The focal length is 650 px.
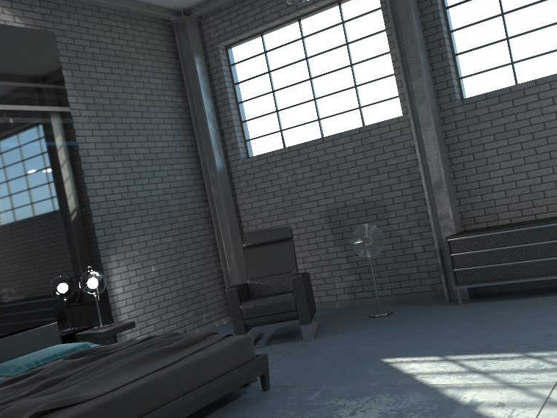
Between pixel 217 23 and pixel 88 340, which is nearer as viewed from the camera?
pixel 88 340

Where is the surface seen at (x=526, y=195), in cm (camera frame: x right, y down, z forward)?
(244, -13, 653)

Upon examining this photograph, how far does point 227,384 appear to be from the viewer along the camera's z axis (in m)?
4.23

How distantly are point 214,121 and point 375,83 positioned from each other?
2098mm

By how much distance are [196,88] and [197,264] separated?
2246mm

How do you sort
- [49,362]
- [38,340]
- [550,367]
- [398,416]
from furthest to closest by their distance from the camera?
1. [38,340]
2. [49,362]
3. [550,367]
4. [398,416]

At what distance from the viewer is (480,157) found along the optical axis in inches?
265

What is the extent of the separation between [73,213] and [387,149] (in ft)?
11.2

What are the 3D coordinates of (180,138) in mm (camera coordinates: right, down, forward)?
(-1238, -890, 8164)

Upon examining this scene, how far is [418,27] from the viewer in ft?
22.1

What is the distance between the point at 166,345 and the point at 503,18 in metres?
4.66

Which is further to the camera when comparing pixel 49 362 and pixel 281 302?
pixel 281 302

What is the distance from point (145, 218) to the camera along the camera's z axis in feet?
24.3

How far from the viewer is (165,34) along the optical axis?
828 centimetres

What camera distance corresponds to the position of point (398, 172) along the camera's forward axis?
7.21 meters

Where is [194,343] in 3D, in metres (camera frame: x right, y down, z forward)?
(-0.60, 0.96, 4.59)

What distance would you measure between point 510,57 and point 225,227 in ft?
12.6

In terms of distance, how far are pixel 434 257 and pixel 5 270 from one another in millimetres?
4339

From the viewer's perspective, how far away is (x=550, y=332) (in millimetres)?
4767

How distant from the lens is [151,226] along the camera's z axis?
7.46 metres

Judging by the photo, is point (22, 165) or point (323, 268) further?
point (323, 268)

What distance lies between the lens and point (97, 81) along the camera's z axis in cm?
716

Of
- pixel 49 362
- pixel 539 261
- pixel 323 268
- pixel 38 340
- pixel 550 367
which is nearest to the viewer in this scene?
pixel 550 367
